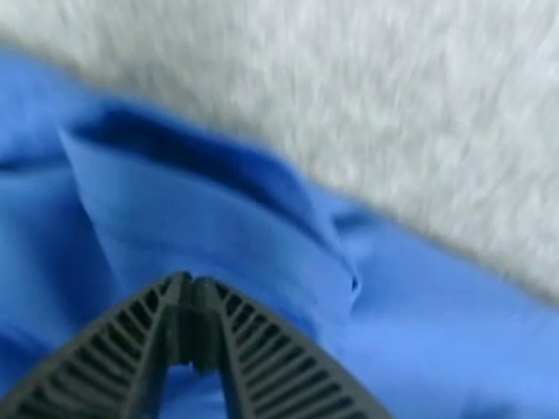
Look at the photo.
Looking at this photo, what's the depth of the point at (166, 268)?
roughly 141mm
For this image, determine the depth of the point at (171, 66).
roughly 192mm
Give me the direct distance from the point at (544, 256) to the point at (161, 227).
roughly 113mm
Work out whether the point at (161, 320) or the point at (544, 256) is the more distant one.
the point at (544, 256)
Could you figure out which of the point at (161, 227) and the point at (506, 156) is farther away?
the point at (506, 156)
Give the depth of the point at (473, 154) relative to the camera.
roughly 182mm
